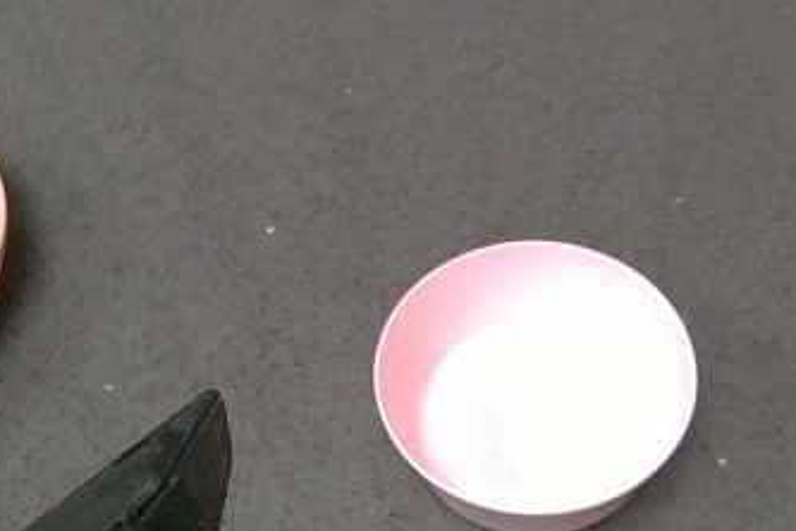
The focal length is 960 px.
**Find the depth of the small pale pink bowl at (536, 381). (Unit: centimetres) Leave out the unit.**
40.0

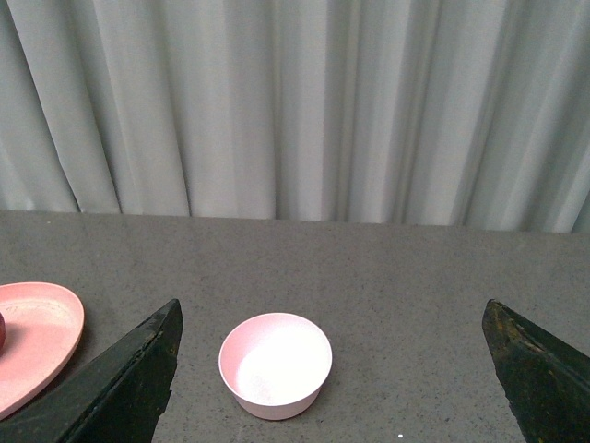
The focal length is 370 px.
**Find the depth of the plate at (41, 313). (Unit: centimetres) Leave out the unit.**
50.2

